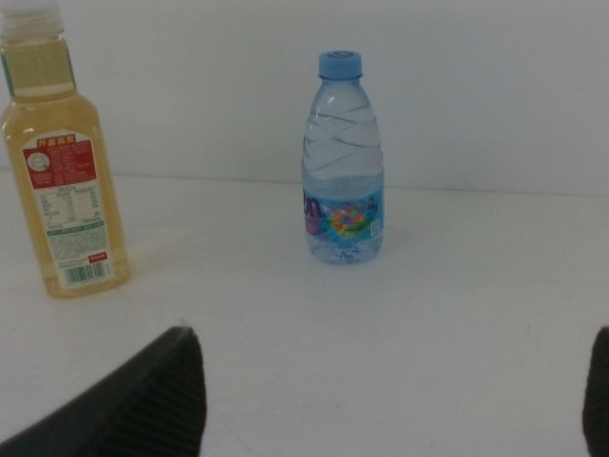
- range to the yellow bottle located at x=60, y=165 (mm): 421
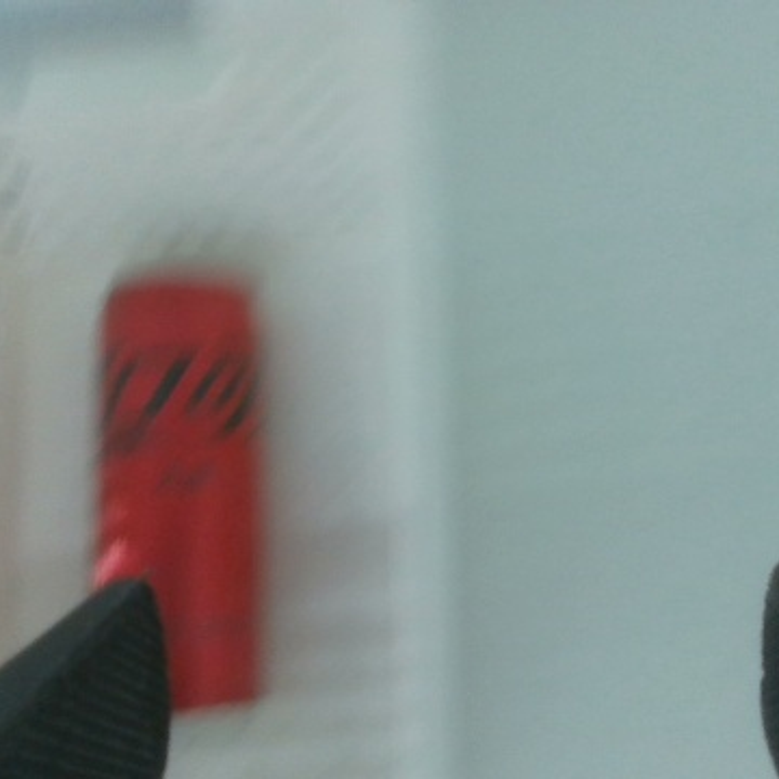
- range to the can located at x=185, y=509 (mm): 286
